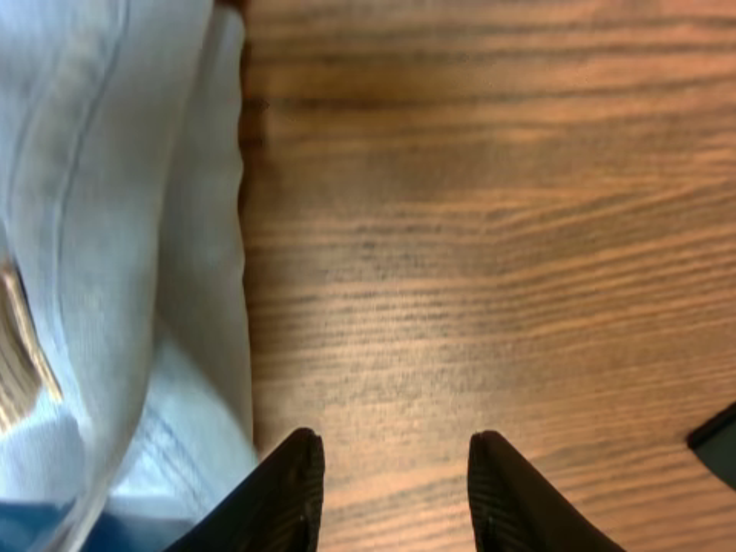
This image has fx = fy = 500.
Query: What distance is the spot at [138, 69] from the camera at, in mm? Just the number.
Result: 111
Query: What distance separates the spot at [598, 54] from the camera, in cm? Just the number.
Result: 11.7
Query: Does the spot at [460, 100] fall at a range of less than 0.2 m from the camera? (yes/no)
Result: yes
